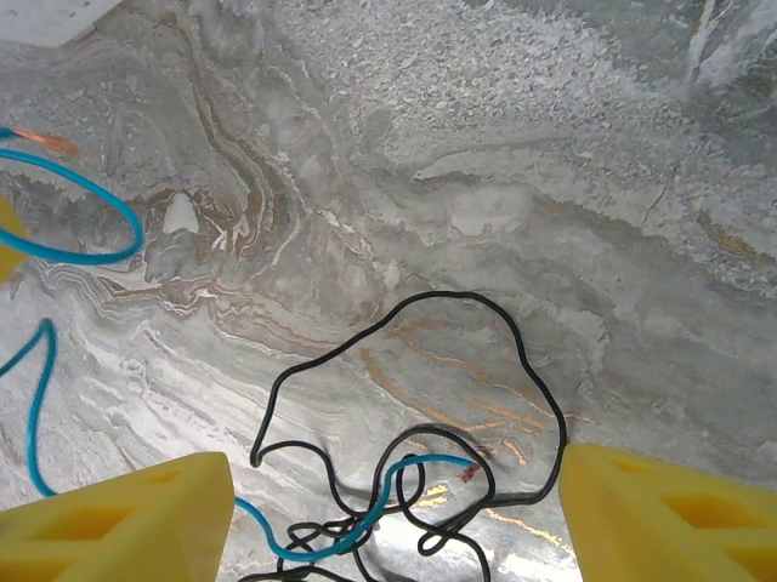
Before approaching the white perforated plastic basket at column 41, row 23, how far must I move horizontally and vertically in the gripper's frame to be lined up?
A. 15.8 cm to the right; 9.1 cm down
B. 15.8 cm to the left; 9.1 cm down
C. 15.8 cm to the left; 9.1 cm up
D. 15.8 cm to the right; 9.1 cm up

C

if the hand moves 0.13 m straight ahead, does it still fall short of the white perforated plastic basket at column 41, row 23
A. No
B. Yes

B

